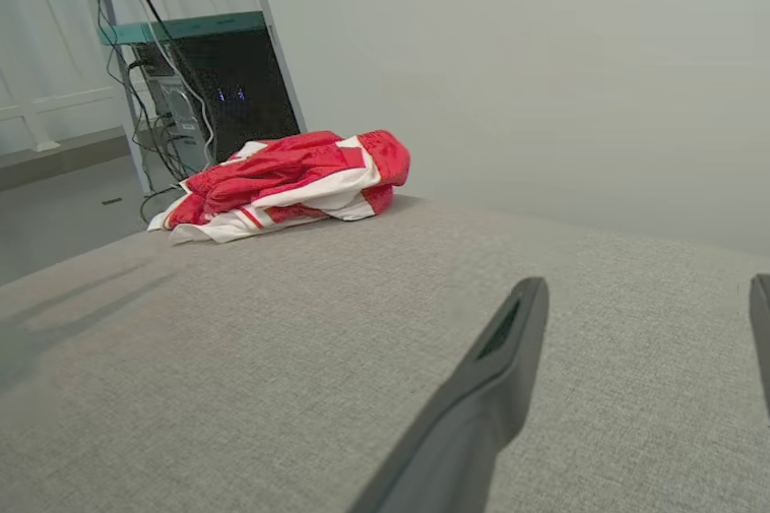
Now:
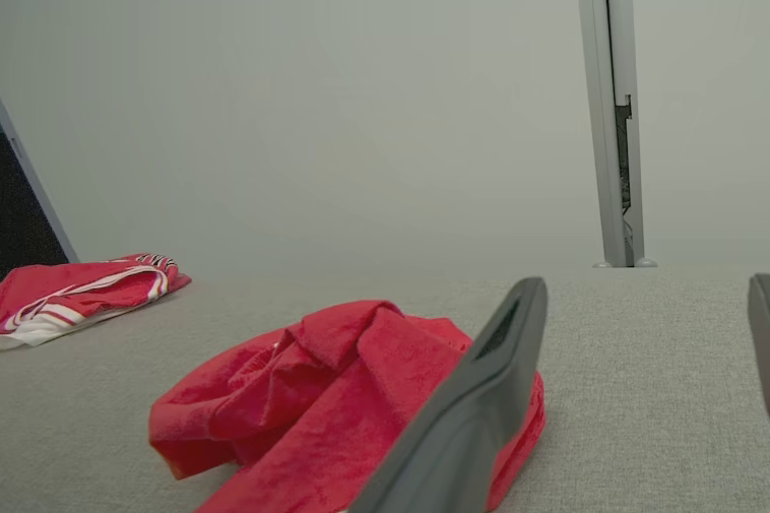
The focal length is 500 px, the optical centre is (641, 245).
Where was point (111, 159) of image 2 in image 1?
[350, 57]
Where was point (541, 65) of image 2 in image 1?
out of view
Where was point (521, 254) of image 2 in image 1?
[735, 224]
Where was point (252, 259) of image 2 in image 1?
[459, 176]
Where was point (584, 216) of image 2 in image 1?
out of view
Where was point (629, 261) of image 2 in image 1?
out of view
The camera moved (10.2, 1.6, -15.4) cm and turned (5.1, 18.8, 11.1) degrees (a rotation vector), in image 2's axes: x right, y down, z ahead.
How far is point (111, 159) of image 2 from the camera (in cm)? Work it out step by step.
Same point in image 1: (350, 57)
Lens distortion: too large to triangulate
Depth ~ 82.5 cm
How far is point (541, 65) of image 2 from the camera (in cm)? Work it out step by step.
Same point in image 1: out of view, so can't triangulate
Depth ~ 73.3 cm
